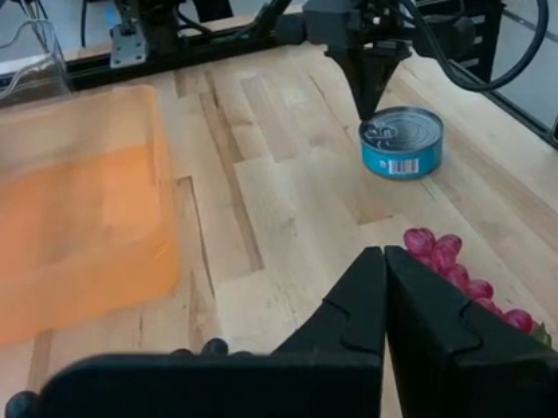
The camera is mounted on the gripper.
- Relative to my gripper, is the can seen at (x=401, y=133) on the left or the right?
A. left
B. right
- B
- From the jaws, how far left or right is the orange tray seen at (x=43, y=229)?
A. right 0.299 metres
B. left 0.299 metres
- B
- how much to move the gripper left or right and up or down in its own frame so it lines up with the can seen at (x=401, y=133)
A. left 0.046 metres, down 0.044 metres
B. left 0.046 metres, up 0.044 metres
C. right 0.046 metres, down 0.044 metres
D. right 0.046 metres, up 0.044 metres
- C
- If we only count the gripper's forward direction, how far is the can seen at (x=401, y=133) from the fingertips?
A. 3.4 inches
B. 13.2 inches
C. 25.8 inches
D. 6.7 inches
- B
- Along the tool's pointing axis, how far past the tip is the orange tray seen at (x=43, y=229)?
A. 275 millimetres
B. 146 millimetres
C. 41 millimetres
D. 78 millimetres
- A
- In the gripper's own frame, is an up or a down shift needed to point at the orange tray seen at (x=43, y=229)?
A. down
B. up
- A
